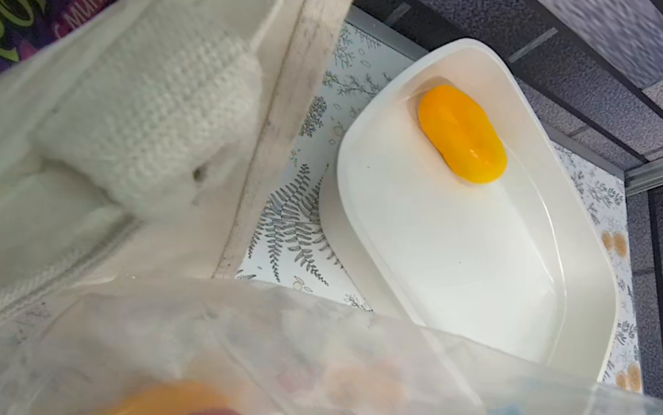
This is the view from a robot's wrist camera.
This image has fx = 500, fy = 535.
Of the spot at column 580, row 334 and the spot at column 38, row 276, the one with the larger depth is the spot at column 580, row 334.
Relative to the camera, the spot at column 457, row 278 sits at a depth of 0.51 m.
The spot at column 433, row 149 appears at a camera distance of 0.53 m.
Comparing how far the spot at column 297, row 269 and the spot at column 441, row 213 are from the camera, the farther is the spot at column 441, row 213.
The camera sees the spot at column 344, row 227 at a depth of 0.38 m.
The distance from the spot at column 433, row 149 to the spot at column 344, row 227 is 0.20 m.
